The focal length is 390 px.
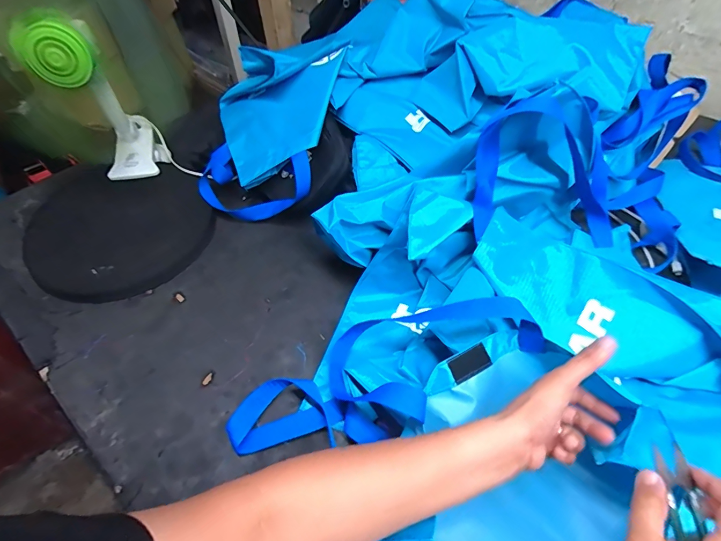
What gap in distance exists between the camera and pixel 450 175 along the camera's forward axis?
1.713 ft

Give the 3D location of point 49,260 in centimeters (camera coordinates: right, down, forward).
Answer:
(-46.6, -1.5, 57.9)

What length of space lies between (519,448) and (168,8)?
4.141 ft

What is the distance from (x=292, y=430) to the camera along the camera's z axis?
1.437ft

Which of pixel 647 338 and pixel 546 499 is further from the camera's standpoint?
pixel 647 338

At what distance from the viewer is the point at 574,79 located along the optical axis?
54.3 cm

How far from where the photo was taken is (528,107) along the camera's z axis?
1.437 ft

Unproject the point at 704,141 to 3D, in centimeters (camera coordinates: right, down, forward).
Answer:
(66.7, -24.9, 74.9)

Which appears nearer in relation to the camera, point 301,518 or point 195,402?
point 301,518

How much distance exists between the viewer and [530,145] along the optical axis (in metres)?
0.494

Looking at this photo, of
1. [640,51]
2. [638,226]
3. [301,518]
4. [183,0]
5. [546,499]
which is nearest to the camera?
[301,518]

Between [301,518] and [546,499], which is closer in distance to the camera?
[301,518]

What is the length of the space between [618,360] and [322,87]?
0.584 meters

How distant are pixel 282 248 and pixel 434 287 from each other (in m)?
0.246

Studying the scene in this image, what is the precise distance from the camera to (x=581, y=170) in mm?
501

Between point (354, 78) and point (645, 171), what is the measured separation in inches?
19.36

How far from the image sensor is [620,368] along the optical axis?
47.3cm

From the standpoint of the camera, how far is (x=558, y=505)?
0.390 m

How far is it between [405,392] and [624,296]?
312 millimetres

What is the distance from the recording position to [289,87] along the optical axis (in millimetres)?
646

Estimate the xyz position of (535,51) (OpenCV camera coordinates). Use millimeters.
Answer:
(252, -316, 557)

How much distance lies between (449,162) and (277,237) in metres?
0.294

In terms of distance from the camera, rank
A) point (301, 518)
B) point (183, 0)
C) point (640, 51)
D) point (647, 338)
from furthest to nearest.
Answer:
point (183, 0) > point (640, 51) > point (647, 338) > point (301, 518)
